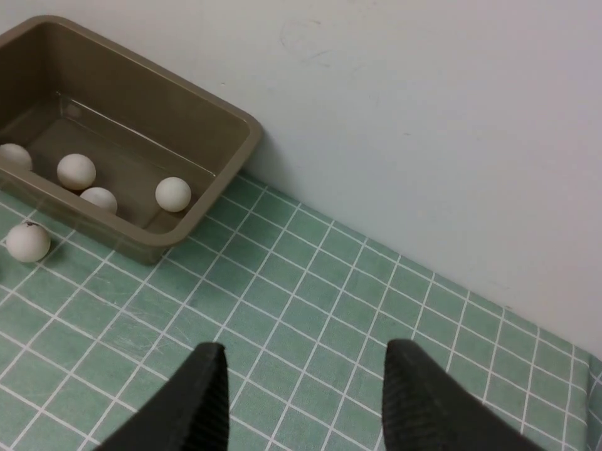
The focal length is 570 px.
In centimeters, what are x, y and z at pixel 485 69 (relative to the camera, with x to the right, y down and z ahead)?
(16.8, -14.3, 52.8)

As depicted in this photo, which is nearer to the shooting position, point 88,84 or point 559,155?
point 559,155

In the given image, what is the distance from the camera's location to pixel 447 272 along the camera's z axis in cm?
72.3

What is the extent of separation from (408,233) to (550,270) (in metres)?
0.16

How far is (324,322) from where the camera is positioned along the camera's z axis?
2.073 ft

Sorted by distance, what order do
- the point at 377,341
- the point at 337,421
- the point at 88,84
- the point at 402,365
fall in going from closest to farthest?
the point at 402,365
the point at 337,421
the point at 377,341
the point at 88,84

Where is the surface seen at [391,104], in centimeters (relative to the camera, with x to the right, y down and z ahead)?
(9.3, -12.5, 59.0)

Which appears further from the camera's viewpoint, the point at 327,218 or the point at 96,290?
the point at 327,218

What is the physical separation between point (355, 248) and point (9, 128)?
43.6 centimetres

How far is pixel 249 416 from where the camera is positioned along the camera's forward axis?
1.773 ft

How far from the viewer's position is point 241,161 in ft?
2.02

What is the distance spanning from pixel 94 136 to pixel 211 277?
0.24 meters

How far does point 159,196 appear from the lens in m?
0.63

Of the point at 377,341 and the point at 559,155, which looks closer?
the point at 559,155

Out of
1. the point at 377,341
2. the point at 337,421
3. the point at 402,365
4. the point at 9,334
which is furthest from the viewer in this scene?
the point at 377,341

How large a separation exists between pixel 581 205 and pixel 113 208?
483 millimetres

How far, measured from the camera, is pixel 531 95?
1.733ft

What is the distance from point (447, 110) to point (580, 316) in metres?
0.31

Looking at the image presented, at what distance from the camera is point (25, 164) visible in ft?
2.03

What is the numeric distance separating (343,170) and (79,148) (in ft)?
1.04

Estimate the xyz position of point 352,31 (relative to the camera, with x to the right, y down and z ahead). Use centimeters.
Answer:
(5.0, -18.7, 55.2)

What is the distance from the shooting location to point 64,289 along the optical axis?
1.850 ft

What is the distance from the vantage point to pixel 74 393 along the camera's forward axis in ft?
1.66
